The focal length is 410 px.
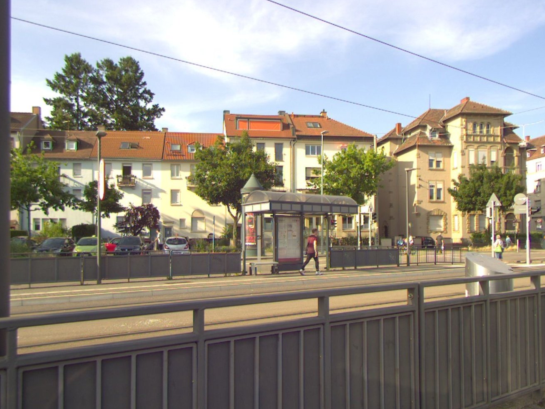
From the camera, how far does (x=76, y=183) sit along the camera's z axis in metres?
45.5

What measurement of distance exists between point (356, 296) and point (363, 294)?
1.18 feet

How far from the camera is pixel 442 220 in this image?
53.4 meters

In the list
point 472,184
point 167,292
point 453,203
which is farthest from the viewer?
point 453,203

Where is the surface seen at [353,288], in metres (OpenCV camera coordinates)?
(2.31, 2.31, 11.81)

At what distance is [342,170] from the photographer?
140 ft

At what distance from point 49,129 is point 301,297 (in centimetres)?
4973

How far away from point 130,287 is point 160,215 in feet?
125

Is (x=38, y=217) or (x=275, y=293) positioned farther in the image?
(x=38, y=217)

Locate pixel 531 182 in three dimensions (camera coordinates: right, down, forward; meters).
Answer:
(44.97, -3.62, 75.36)

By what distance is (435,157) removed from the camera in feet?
177

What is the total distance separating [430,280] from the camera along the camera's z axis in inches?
538

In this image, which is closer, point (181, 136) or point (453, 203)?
point (453, 203)

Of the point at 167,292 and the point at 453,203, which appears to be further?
the point at 453,203

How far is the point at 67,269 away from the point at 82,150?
3867 cm

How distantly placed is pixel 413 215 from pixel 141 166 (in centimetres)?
3392

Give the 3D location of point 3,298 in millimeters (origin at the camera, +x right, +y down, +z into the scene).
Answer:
(-5914, 1983, 8571)

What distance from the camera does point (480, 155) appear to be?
43.8 meters

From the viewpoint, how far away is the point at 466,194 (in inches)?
1736

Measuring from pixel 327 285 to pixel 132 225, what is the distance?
32331 millimetres

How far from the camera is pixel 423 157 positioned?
53.5m

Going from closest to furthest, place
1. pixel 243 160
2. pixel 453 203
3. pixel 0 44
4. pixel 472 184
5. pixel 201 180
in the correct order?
pixel 0 44, pixel 243 160, pixel 201 180, pixel 472 184, pixel 453 203

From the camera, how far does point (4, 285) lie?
10884 millimetres
